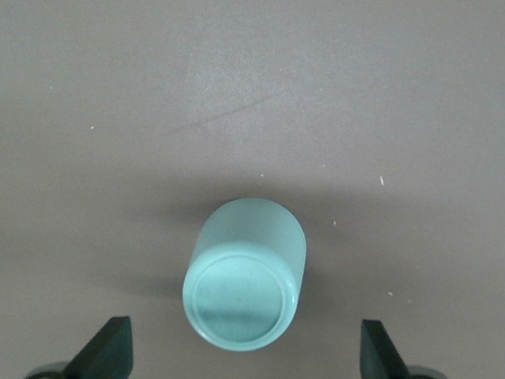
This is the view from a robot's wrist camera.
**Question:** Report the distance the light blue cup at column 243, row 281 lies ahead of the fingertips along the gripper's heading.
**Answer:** around 2.3 cm

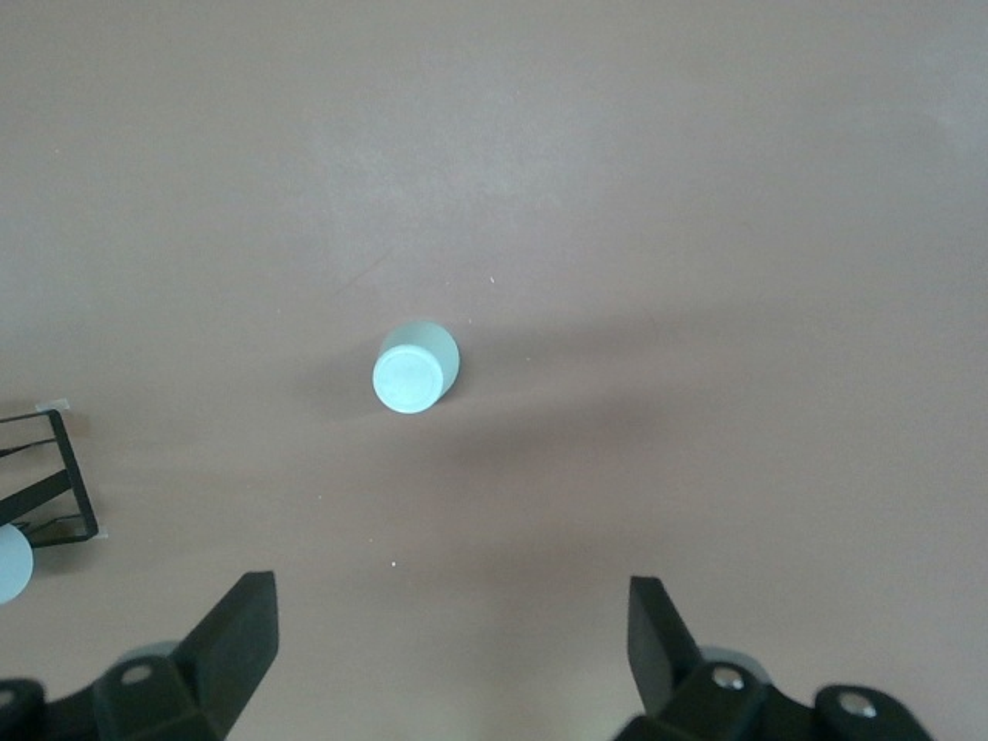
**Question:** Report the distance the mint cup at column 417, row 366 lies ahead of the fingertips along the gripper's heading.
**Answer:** around 31.8 cm

